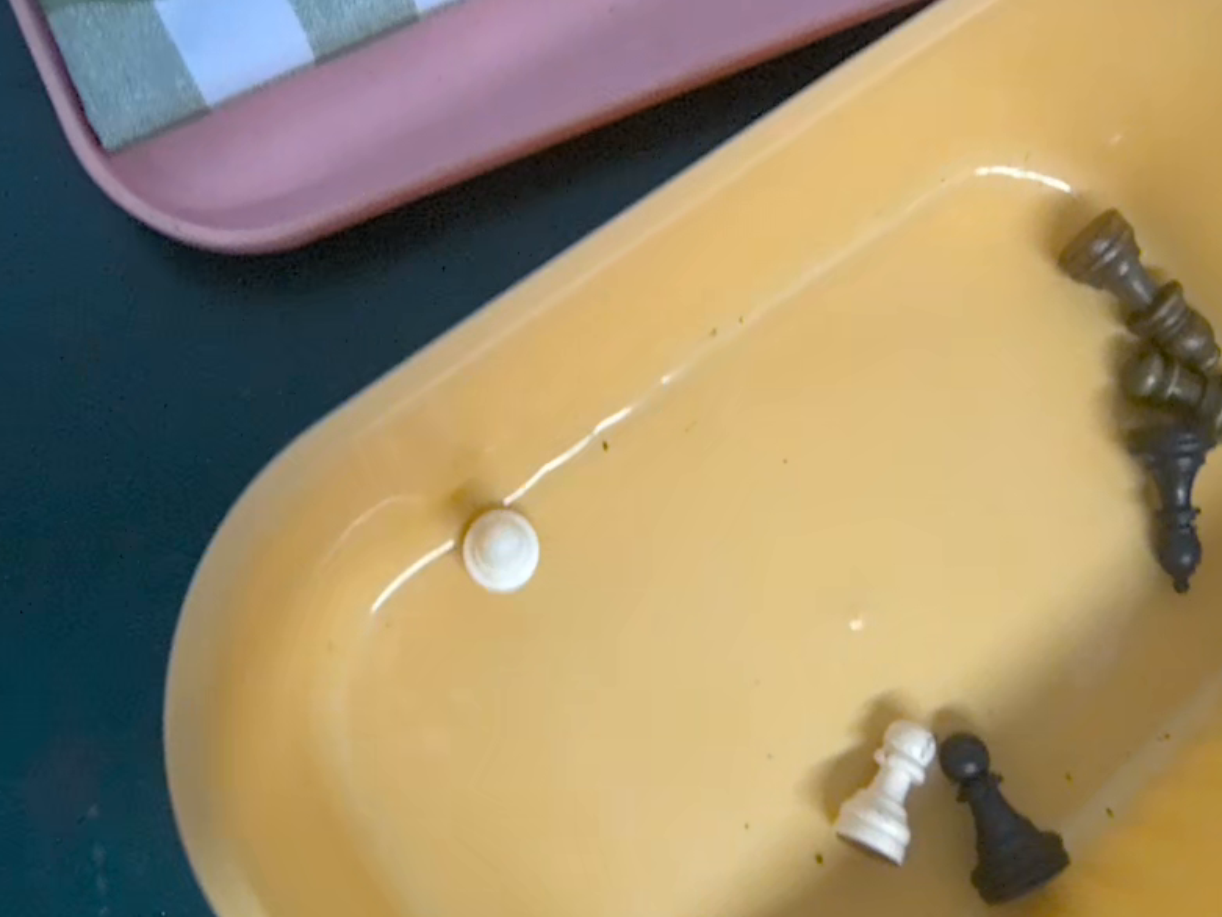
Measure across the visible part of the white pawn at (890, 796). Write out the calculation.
Actual span: about 2.8 cm
Edge pixels: (864, 849), (925, 727)
Span in the image = sqrt((925 - 864)^2 + (849 - 727)^2) = 136 px
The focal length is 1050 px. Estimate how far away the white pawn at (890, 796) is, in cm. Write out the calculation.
Distance = focal length * actual span / span in the image = 1050 * 2.8 / 136 = 21.6 cm
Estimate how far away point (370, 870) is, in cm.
20.5
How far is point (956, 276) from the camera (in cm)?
25.0
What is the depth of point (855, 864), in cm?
22.8
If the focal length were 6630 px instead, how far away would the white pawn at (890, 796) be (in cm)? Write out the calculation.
Distance = focal length * actual span / span in the image = 6630 * 2.8 / 136 = 136.5 cm
